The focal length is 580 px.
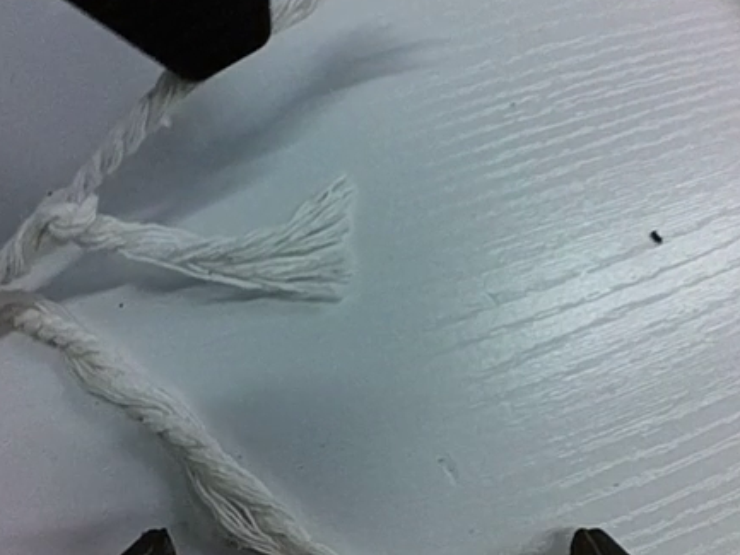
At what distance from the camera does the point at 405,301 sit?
0.111 m

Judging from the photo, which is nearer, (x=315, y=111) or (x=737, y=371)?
(x=737, y=371)

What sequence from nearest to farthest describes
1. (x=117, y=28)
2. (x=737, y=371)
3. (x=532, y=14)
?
(x=117, y=28), (x=737, y=371), (x=532, y=14)

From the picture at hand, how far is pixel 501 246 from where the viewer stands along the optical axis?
0.364 ft

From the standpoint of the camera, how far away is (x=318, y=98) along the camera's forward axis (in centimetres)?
12.2

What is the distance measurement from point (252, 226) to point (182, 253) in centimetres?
1.6

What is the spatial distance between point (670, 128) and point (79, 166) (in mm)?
135

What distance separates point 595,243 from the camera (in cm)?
10.9

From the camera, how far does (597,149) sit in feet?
0.370

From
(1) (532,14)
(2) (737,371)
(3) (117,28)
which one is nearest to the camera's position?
(3) (117,28)

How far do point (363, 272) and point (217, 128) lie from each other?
0.152 feet

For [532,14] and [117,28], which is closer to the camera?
[117,28]

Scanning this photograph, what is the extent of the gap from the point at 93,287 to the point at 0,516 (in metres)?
0.061

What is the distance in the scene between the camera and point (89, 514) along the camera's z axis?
0.109 m

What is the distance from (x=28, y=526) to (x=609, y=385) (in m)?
0.129

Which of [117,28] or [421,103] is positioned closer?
[117,28]

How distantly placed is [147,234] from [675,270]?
0.110 metres

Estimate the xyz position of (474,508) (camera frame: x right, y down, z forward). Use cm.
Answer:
(1.9, 4.3, 10.2)

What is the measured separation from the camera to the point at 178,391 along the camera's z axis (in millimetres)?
112

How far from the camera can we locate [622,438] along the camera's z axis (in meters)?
0.101

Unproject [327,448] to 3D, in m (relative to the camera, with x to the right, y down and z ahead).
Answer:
(-0.008, 0.032, 0.107)

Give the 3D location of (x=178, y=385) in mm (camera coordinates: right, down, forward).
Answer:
(-39, 22, 112)

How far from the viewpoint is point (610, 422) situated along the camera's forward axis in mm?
102
